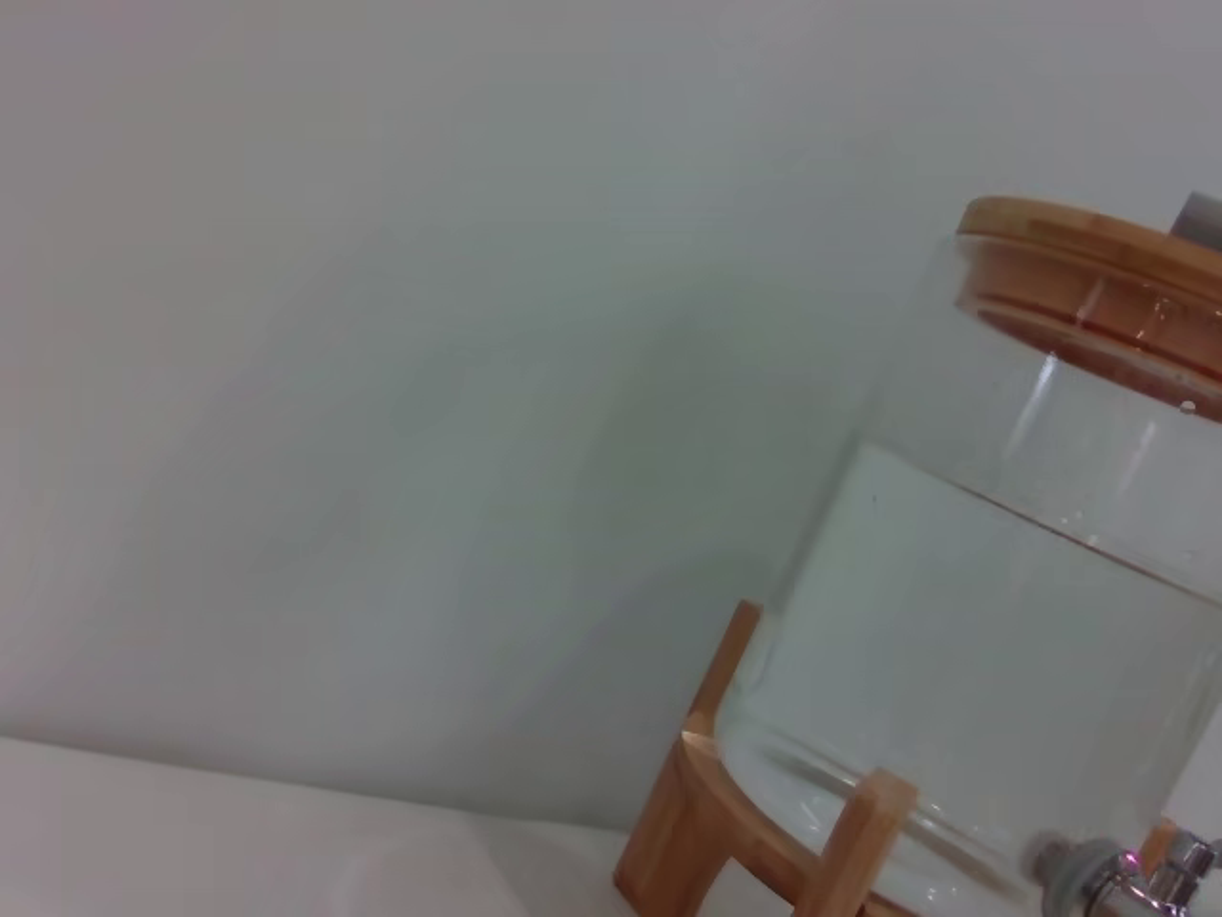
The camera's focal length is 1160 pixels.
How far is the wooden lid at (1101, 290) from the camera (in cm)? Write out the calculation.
Physical span ≈ 4.3 cm
Opposite edges: (1075, 365), (1127, 221)
Span in the image = √((1127 − 1075)² + (365 − 221)²) = 153 px
Distance = focal length × physical span ÷ span in the image = 1160 × 4.3 ÷ 153 = 32.6 cm
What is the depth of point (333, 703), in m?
0.491
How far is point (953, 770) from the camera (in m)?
0.372
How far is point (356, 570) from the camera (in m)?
0.476
